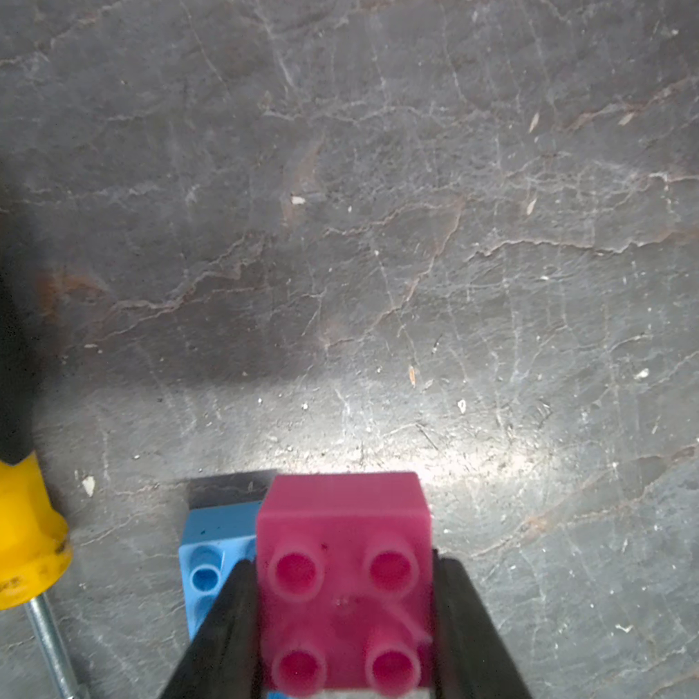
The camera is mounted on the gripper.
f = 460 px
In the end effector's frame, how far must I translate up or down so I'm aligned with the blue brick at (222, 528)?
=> down: 2.8 centimetres
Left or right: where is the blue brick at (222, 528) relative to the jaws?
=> left
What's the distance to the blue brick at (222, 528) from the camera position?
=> approx. 14.4 centimetres
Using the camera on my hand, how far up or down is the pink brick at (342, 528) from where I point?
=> up: 2.1 centimetres
